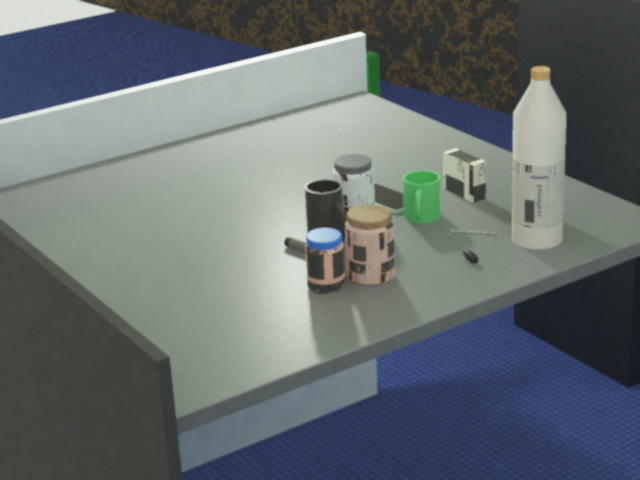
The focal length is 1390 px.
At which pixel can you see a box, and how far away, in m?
[464, 175], 2.604 m

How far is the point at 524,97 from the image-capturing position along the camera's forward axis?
7.667ft

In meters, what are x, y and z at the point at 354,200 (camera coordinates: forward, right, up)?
(2.515, 0.062, 0.071)

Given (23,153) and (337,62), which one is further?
(337,62)

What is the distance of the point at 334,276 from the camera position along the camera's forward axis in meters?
2.277

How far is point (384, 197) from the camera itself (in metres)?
2.627

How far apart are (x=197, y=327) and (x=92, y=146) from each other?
78.5 centimetres

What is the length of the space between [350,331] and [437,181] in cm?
45.1

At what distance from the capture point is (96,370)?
212.2cm

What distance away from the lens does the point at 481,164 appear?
8.473ft

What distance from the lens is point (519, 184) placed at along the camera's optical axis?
2381mm

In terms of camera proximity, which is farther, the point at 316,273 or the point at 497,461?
the point at 497,461

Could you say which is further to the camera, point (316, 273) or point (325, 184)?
point (325, 184)

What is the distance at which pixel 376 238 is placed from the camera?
2272 millimetres

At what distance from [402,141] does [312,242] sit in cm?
71.0

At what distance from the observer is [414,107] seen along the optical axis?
5.517 m

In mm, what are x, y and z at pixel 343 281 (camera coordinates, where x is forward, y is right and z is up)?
(2298, 39, -68)

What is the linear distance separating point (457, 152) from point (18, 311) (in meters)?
0.865
